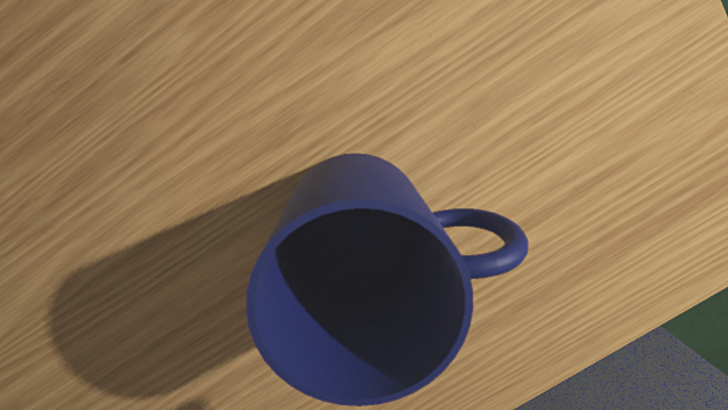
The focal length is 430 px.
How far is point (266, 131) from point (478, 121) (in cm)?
12.2

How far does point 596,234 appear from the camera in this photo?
0.889 ft

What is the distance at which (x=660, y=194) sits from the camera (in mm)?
266

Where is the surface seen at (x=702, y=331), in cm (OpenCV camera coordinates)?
(90.7, 34.0, 115.7)

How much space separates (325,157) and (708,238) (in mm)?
247

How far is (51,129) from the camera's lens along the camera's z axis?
0.794ft

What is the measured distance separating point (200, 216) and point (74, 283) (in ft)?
0.298

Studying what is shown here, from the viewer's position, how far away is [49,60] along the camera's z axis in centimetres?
23.3

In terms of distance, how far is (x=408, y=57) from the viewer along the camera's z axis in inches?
9.43

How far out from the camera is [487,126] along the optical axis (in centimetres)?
25.1

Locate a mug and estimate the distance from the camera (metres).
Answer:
(367, 284), 0.262 metres

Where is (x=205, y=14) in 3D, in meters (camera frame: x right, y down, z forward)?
(-0.084, -0.101, 0.230)

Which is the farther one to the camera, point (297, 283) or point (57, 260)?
point (57, 260)

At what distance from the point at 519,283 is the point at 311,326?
0.145 metres

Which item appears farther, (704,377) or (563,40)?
(704,377)

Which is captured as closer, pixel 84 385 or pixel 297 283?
pixel 297 283

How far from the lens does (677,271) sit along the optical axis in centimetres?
28.0

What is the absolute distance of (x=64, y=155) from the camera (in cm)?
24.6
